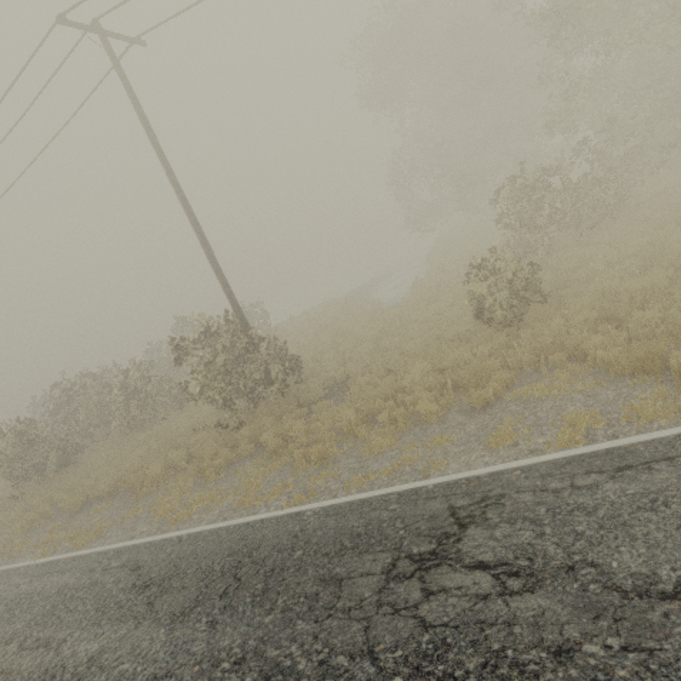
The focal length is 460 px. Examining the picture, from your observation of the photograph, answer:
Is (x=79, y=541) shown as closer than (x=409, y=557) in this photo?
No

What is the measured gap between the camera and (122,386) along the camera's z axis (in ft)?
62.7

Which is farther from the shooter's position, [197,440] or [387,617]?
[197,440]

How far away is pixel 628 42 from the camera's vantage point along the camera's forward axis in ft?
48.0

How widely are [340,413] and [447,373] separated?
8.78 ft

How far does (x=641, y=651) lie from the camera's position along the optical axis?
362cm

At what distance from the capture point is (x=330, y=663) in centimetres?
472

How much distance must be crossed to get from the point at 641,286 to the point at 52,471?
2075 centimetres

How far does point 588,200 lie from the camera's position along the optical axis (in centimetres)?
1729

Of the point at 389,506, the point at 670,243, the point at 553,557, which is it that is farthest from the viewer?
the point at 670,243

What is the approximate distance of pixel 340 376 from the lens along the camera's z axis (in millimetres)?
14936

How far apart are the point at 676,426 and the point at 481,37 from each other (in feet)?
97.1

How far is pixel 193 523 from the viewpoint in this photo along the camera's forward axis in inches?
377

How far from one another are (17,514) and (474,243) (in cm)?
2426

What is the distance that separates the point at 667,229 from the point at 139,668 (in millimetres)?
16136

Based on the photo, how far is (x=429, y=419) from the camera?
9.13m

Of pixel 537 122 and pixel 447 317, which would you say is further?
pixel 537 122

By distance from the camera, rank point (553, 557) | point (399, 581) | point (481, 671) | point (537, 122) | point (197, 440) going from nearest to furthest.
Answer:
1. point (481, 671)
2. point (553, 557)
3. point (399, 581)
4. point (197, 440)
5. point (537, 122)

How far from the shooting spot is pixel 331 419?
11473 mm

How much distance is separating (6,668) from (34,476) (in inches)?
565

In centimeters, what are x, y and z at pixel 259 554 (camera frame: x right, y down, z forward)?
(-127, 333, 714)

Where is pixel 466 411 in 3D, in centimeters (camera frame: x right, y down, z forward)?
(245, 139, 898)
